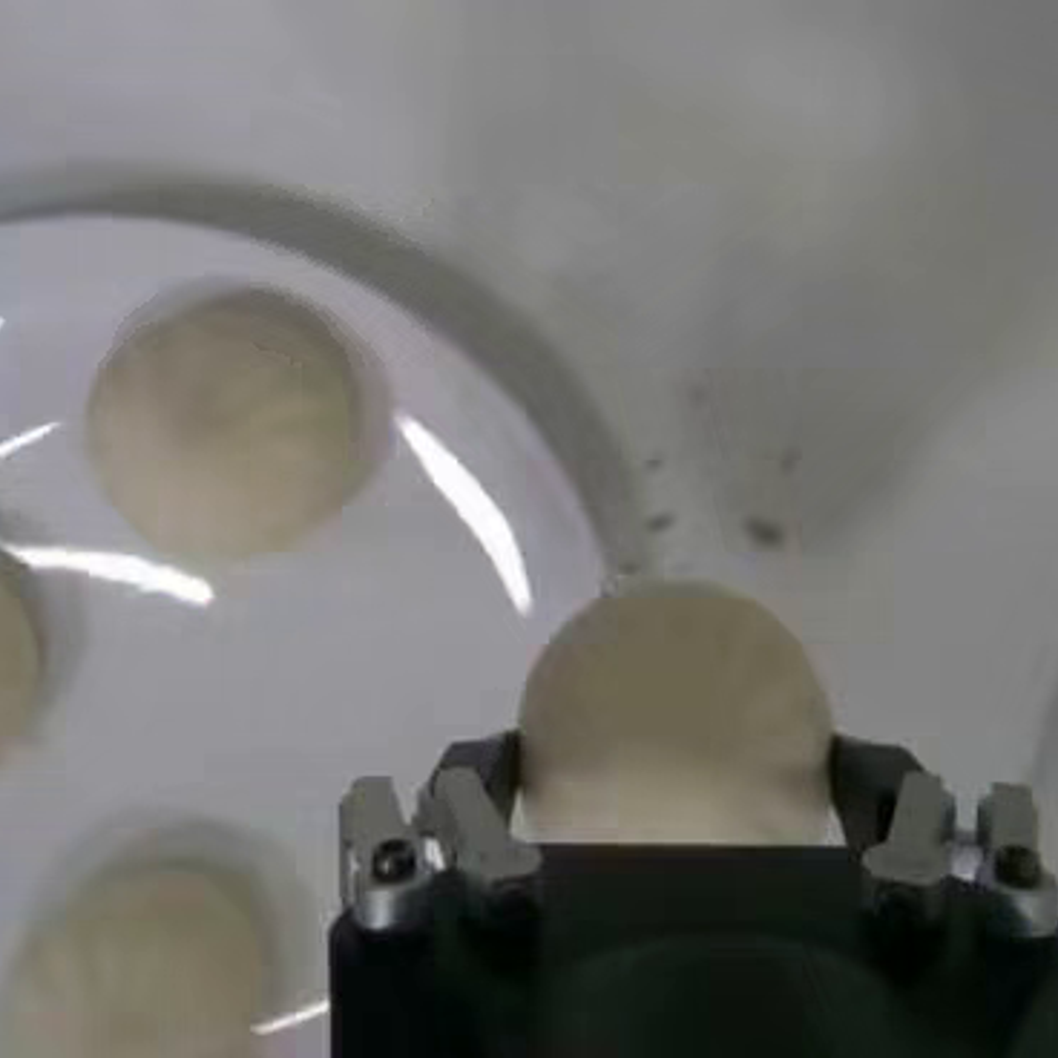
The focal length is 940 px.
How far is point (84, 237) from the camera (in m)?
0.323
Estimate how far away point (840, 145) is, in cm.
39.4
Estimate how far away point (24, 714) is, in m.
0.344
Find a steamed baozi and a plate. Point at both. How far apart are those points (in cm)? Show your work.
Steamed baozi: at (225, 435), depth ≈ 34.6 cm
Plate: at (268, 677), depth ≈ 36.3 cm
Offset across the image ≈ 9.2 cm
Depth offset = 36.3 − 34.6 = 1.7 cm
Straight-line distance = √(offset across the image² + depth offset²) = √(9.2² + 1.7²) = 9.4 cm
